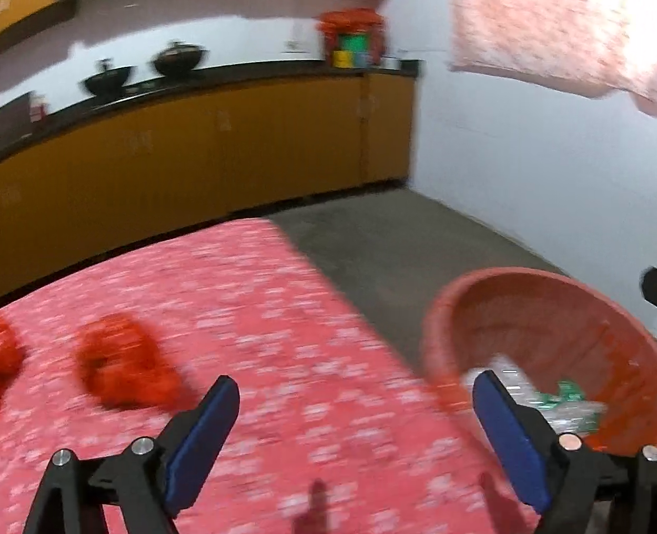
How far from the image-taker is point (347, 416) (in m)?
0.190

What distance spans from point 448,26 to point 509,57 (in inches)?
18.41

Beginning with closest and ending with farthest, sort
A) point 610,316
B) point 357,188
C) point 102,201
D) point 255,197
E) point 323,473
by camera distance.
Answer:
point 323,473 < point 610,316 < point 102,201 < point 255,197 < point 357,188

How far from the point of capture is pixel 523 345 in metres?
0.352

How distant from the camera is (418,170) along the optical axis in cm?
192.1

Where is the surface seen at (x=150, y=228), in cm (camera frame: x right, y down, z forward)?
(-88.6, -20.3, 142.8)

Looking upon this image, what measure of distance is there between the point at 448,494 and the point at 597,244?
134.0 cm

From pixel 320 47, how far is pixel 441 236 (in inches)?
59.93

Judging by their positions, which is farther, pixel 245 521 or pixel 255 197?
pixel 255 197

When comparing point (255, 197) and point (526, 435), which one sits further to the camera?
point (255, 197)

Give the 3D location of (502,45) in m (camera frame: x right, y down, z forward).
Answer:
(0.747, -1.030, 1.057)

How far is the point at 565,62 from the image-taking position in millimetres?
823

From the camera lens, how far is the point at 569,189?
41.18 inches

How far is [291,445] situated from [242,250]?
25.5 centimetres

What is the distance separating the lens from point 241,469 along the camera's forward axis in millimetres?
158

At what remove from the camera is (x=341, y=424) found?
0.185 meters

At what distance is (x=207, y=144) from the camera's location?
137.9 cm
